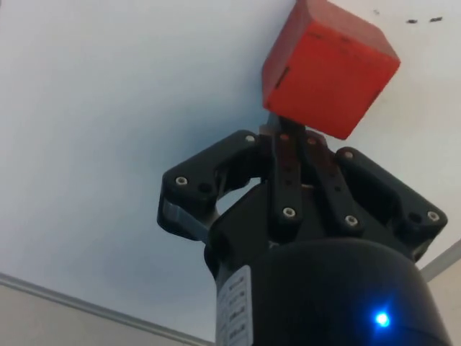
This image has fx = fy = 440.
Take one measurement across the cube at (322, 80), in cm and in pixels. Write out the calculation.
Physical size ~ 6.7 cm
Endpoints: (300, 123), (357, 16)
Size in pixels = sqrt((357 - 300)**2 + (123 - 16)**2) = 121 px
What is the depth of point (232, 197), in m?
0.352
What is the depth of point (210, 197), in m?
0.159
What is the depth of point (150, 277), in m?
0.405
